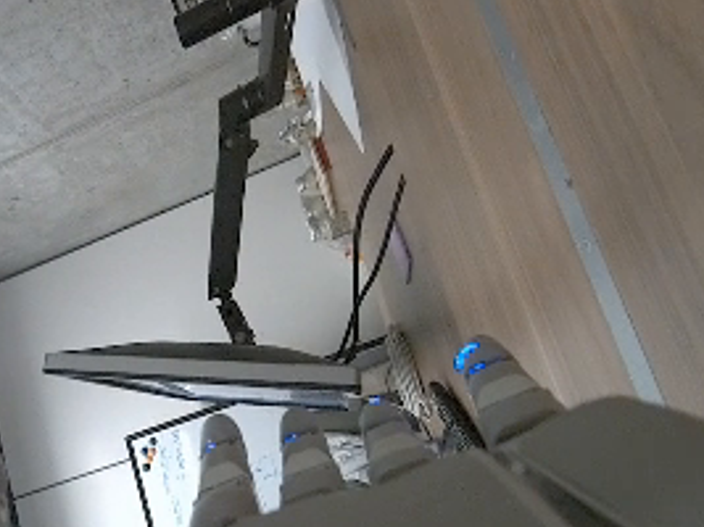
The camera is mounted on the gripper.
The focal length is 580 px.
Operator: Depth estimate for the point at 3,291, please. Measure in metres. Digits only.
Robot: 2.264
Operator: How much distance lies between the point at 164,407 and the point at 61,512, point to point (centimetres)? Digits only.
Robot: 58.7
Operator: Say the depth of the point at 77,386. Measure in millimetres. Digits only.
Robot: 2190
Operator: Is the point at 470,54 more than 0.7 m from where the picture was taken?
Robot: no
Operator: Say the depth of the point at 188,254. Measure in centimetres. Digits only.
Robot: 235.2
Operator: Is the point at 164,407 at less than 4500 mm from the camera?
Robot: yes
